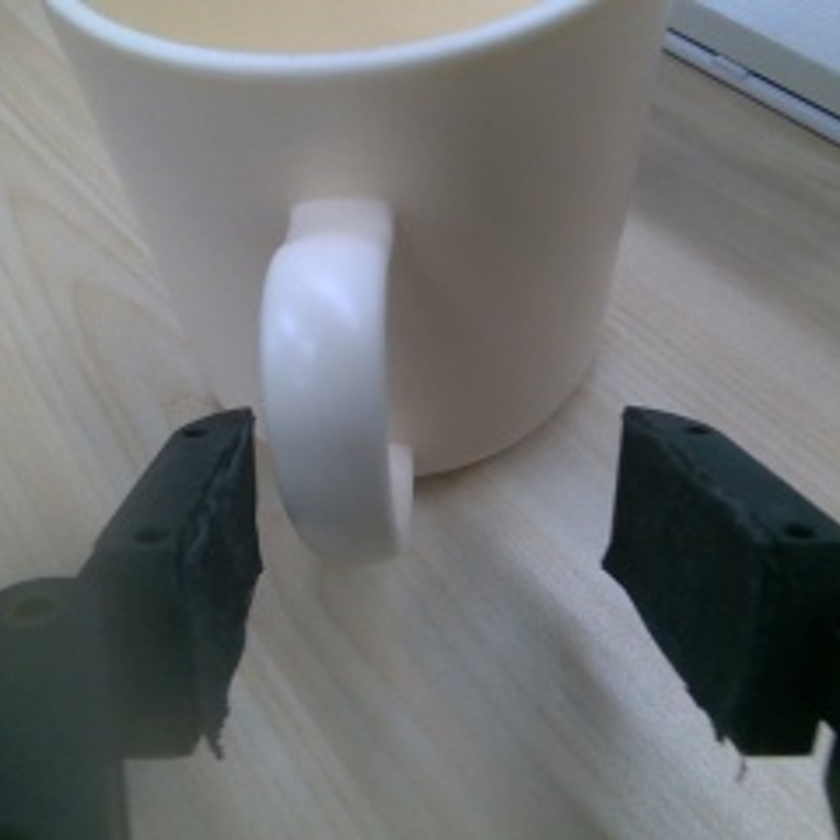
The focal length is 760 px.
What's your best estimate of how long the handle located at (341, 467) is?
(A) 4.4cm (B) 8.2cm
A
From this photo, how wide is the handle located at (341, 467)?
1.4cm.
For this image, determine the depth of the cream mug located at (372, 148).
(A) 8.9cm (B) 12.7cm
A
